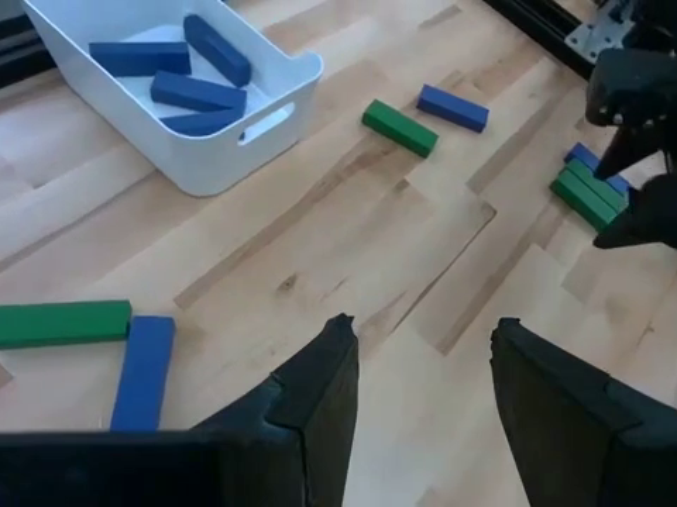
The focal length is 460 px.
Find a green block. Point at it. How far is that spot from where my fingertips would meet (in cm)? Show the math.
Where the fingertips would meet: at (427, 337), depth ~ 11.0 cm
Green block: at (24, 326), depth ~ 27.6 cm
Ahead = object depth - fingertip depth = 27.6 - 11.0 = 16.6 cm
Right of the fingertips ~ -23.1 cm
Down from the fingertips ~ 2.3 cm
Total distance = sqrt(ahead**2 + right**2 + down**2) = sqrt(16.6**2 + (-23.1)**2 + 2.3**2) = 28.5 cm
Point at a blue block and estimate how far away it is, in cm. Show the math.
Location: (134, 416)
Edge pixels: (121, 370), (165, 378)
Size in pixels = sqrt((165 - 121)**2 + (378 - 370)**2) = 45 px
True size ~ 2.7 cm
Distance = focal length * true size / size in pixels = 460 * 2.7 / 45 = 27.6 cm
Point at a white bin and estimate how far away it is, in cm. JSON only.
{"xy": [206, 162], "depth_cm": 32.2}
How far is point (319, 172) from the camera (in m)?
0.407
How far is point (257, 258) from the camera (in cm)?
35.3
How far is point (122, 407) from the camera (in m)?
0.270
